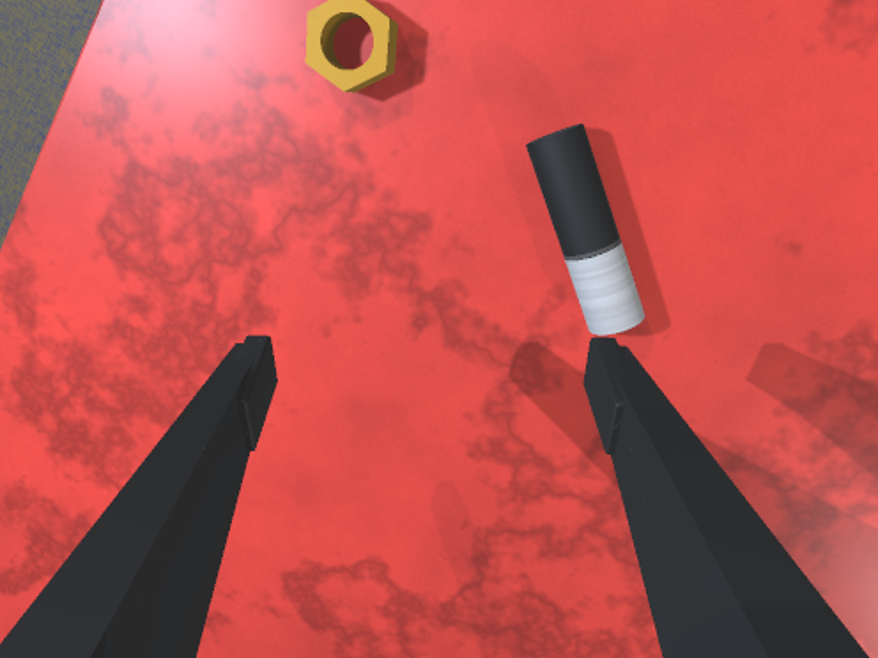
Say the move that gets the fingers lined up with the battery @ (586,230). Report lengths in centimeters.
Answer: right by 4.7 cm, up by 0.8 cm
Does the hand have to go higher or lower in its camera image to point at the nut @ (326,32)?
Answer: up
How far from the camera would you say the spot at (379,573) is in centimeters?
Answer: 26.0 cm
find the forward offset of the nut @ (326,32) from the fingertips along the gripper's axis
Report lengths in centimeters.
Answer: 9.0 cm
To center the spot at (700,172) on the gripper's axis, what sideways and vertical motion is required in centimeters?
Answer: right by 8.5 cm, up by 2.0 cm
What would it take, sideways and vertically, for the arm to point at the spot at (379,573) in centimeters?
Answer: left by 1.9 cm, down by 14.5 cm
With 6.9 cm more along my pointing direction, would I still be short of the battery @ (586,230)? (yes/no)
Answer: no
